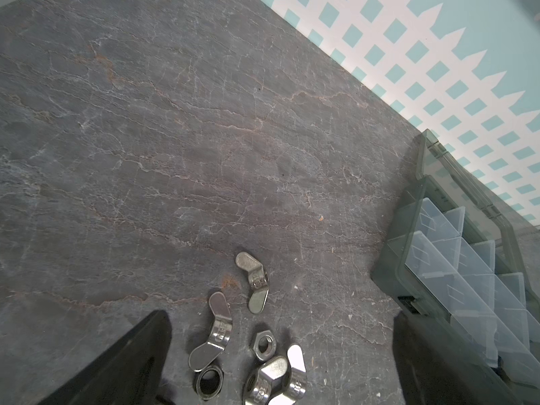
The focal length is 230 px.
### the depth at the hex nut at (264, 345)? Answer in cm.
The hex nut at (264, 345) sits about 21.4 cm away.

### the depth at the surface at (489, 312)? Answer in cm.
The surface at (489, 312) sits about 28.5 cm away.

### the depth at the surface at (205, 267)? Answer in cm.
The surface at (205, 267) sits about 21.8 cm away.

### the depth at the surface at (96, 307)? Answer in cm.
The surface at (96, 307) sits about 17.7 cm away.

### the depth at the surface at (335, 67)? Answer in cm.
The surface at (335, 67) sits about 44.6 cm away.

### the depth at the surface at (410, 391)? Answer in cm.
The surface at (410, 391) sits about 8.0 cm away.

